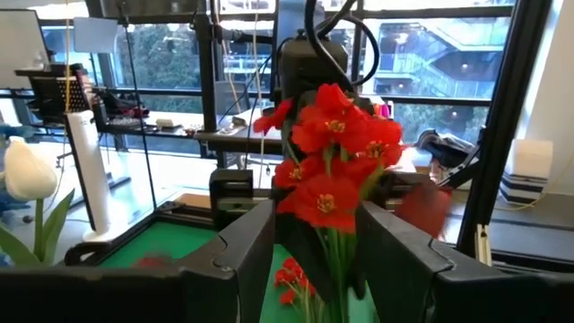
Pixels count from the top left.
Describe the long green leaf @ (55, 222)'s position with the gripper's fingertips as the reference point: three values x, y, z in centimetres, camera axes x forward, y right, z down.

(13.5, -21.0, 3.1)

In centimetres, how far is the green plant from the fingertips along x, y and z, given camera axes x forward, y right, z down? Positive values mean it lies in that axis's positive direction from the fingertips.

(11.1, -21.4, 5.2)

